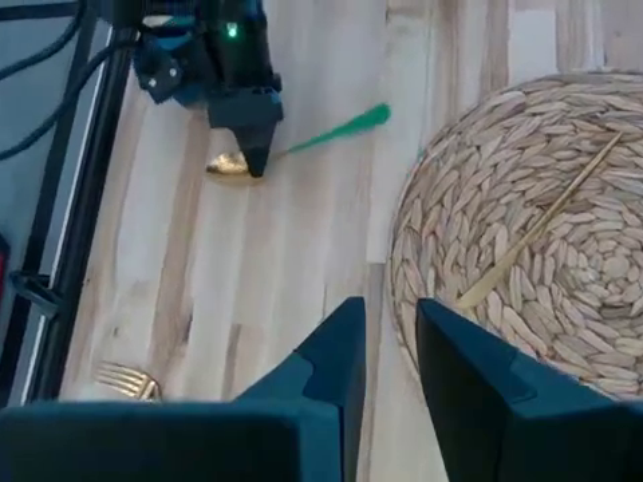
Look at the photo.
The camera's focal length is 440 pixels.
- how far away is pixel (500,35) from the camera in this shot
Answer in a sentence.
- It's about 441 millimetres away.
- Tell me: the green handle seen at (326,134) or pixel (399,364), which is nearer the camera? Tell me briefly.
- pixel (399,364)
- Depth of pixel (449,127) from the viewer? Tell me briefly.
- Somewhere near 424 millimetres.
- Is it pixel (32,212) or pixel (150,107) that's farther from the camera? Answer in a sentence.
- I think pixel (32,212).
